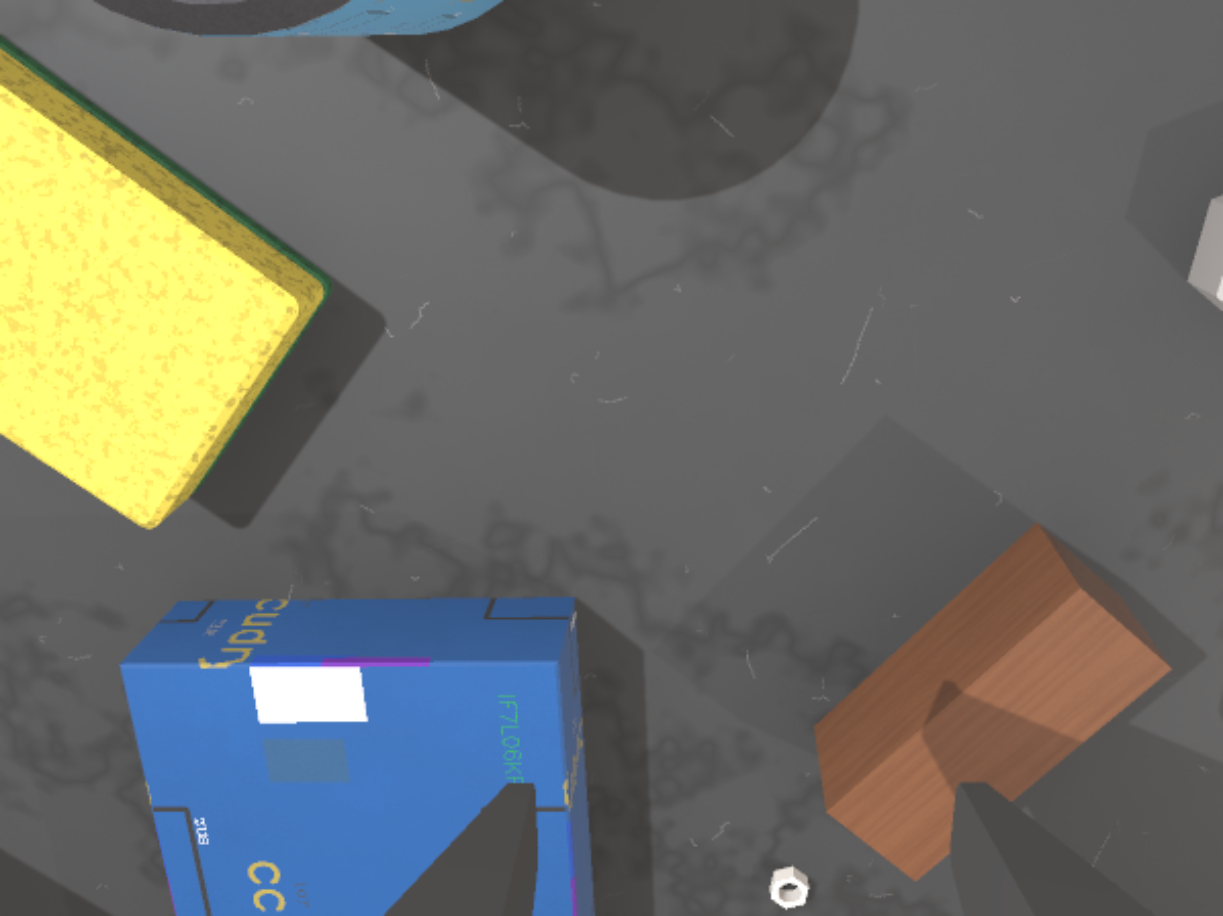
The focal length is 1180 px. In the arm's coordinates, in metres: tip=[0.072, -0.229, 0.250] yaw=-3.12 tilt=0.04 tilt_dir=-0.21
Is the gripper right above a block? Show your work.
Block: at (982, 700)
Where the gripper would land: (728, 424)
Offset right in the picture: about 0.058 m
Offset up in the picture: about -0.053 m
Picture right, in the arm's axes = (cos(yaw), sin(yaw)) = (cos(-3.12), sin(-3.12)) = (-1.000, -0.022)
Picture up, in the arm's axes = (-sin(yaw), cos(yaw)) = (0.022, -1.000)
Move = offset right * picture right + offset up * picture up = 0.058 * (-1.000, -0.022) + (-0.053) * (0.022, -1.000) = (-0.059, 0.052) m
Goal = tip + move = (0.072, -0.229) + (-0.059, 0.052) = (0.013, -0.177) m
Length of the move = sqrt((-0.059)^2 + 0.052^2) = 0.079 m
Lined up (within 0.02 m)? 0.079 >= 0.02, so no
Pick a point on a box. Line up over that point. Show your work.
Box: at (354, 767)
Where the gripper would land: (728, 424)
Offset right in the picture: about -0.091 m
Offset up in the picture: about -0.077 m
Picture right, in the arm's axes = (cos(yaw), sin(yaw)) = (cos(-3.12), sin(-3.12)) = (-1.000, -0.022)
Picture up, in the arm's axes = (-sin(yaw), cos(yaw)) = (0.022, -1.000)
Move = offset right * picture right + offset up * picture up = -0.091 * (-1.000, -0.022) + (-0.077) * (0.022, -1.000) = (0.089, 0.079) m
Goal = tip + move = (0.072, -0.229) + (0.089, 0.079) = (0.161, -0.150) m
Length of the move = sqrt(0.089^2 + 0.079^2) = 0.119 m
Lined up to begin with (within 0.02 m)? 0.119 >= 0.02, so no
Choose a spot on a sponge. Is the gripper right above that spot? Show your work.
Sponge: at (129, 301)
Where the gripper would land: (728, 424)
Offset right in the picture: about -0.130 m
Offset up in the picture: about 0.037 m
Picture right, in the arm's axes = (cos(yaw), sin(yaw)) = (cos(-3.12), sin(-3.12)) = (-1.000, -0.022)
Picture up, in the arm's axes = (-sin(yaw), cos(yaw)) = (0.022, -1.000)
Move = offset right * picture right + offset up * picture up = -0.130 * (-1.000, -0.022) + 0.037 * (0.022, -1.000) = (0.131, -0.034) m
Goal = tip + move = (0.072, -0.229) + (0.131, -0.034) = (0.203, -0.263) m
Length of the move = sqrt(0.131^2 + (-0.034)^2) = 0.135 m
Lined up (within 0.02 m)? 0.135 >= 0.02, so no
